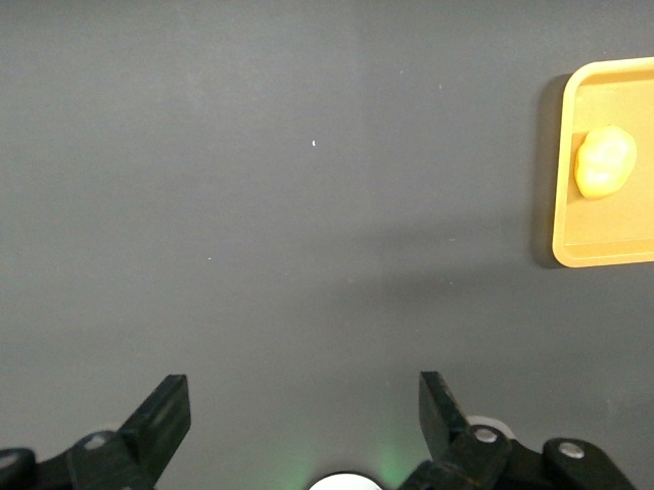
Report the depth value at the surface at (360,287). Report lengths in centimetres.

56.0 cm.

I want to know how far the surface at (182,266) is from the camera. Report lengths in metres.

0.549 m.

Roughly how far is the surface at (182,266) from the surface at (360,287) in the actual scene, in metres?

0.249 m.

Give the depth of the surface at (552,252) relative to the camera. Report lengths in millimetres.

550 mm.

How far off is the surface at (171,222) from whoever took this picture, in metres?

0.533 m.

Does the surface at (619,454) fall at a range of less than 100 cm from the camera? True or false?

True.

